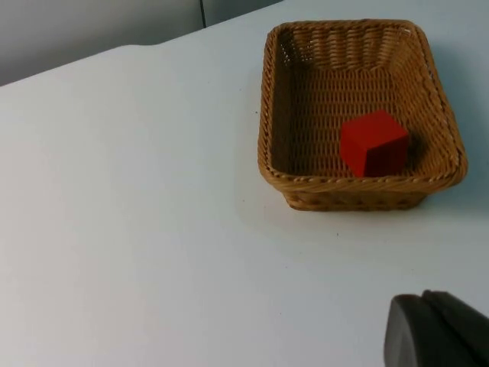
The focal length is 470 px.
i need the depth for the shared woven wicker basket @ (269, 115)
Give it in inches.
20.2
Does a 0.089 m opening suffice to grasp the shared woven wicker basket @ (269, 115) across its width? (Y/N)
N
